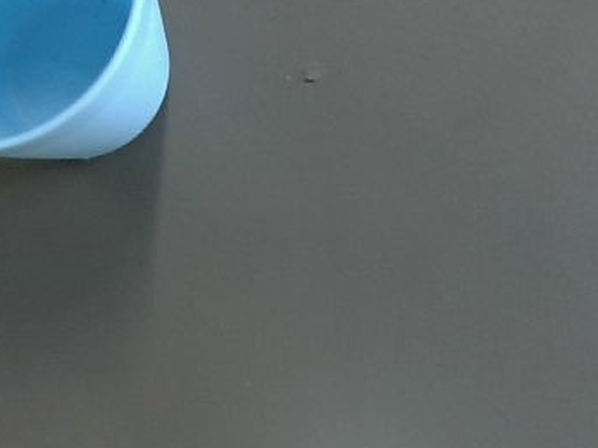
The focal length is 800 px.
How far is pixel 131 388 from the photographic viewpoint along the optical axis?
0.823 ft

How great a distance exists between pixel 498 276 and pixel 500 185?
29 mm

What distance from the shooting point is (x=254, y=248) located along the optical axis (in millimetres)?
252

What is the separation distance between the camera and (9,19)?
246 mm

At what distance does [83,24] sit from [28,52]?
20 mm

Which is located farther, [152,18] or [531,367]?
[531,367]

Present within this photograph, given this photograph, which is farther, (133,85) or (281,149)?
(281,149)

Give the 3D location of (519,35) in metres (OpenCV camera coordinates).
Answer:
(0.070, -0.060, 0.253)

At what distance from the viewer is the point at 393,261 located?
0.820 ft

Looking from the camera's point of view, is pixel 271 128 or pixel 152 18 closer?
pixel 152 18

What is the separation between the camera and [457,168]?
251 mm

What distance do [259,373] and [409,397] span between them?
0.047 m

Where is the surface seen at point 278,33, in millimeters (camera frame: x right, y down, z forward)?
(-7, -61, 256)

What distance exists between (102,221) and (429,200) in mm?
104

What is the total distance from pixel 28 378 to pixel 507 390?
150 millimetres

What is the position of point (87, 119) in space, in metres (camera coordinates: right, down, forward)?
(-0.050, -0.024, 0.186)

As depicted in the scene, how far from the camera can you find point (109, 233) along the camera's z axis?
0.254 metres

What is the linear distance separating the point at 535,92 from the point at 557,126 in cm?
1.3

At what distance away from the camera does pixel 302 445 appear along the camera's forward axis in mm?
248

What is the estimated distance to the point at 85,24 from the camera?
0.842 feet

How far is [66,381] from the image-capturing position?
25.2cm
